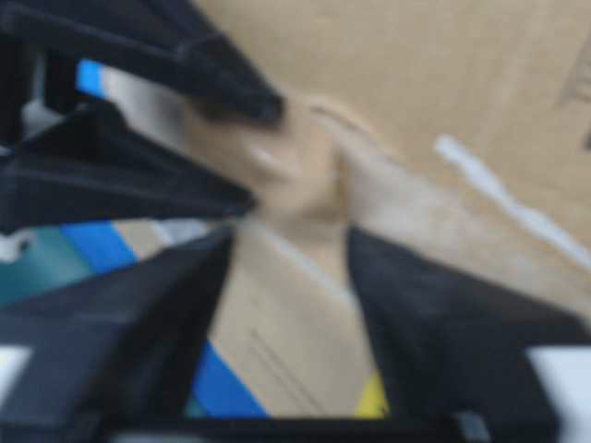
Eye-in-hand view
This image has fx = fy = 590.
depth to point 468,138:
127 millimeters
point 322,209 vs point 417,150 depth delta:
26 millimeters
point 232,190 compared to point 399,262, nearer:
Point 399,262
point 34,396-to-point 348,320 depth gap:
107 millimeters
point 468,138 → point 232,190 length:
76 millimeters
spatial distance point 322,209 to point 348,320:
35 millimeters
3D distance between point 34,396 and point 417,150:
99 millimeters
